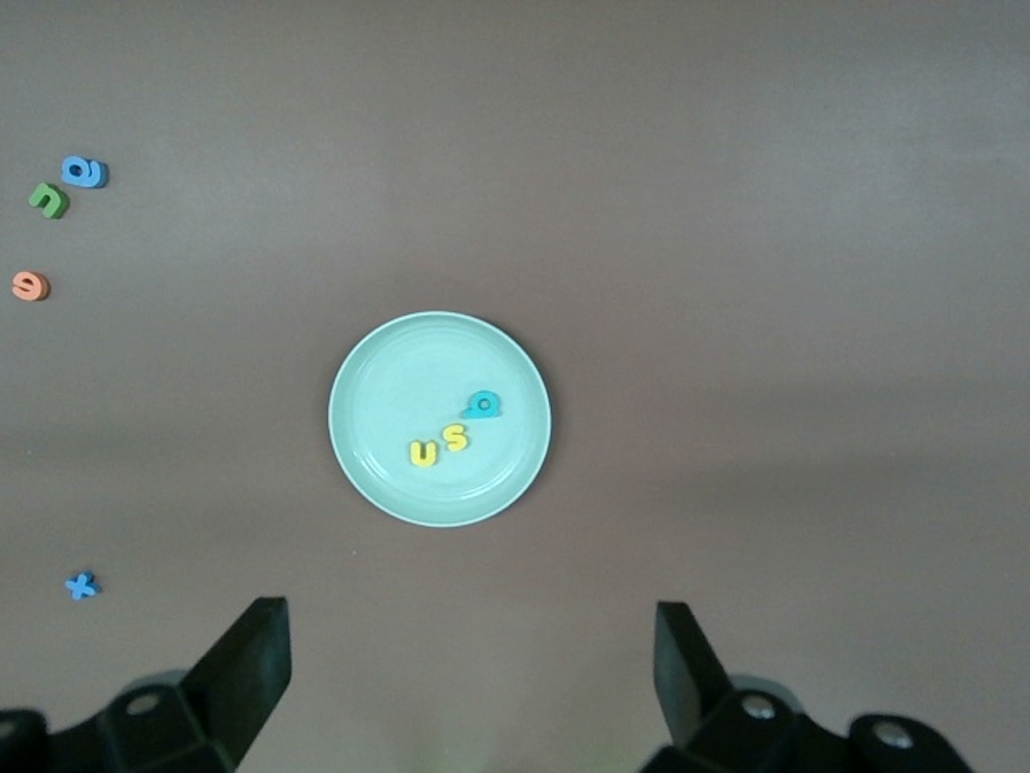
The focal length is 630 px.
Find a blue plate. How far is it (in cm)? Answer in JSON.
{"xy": [438, 401], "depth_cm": 57.3}
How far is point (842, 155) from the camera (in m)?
0.53
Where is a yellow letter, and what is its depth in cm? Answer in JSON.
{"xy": [456, 438], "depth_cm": 57.5}
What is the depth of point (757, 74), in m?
0.52
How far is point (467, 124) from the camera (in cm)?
52.9
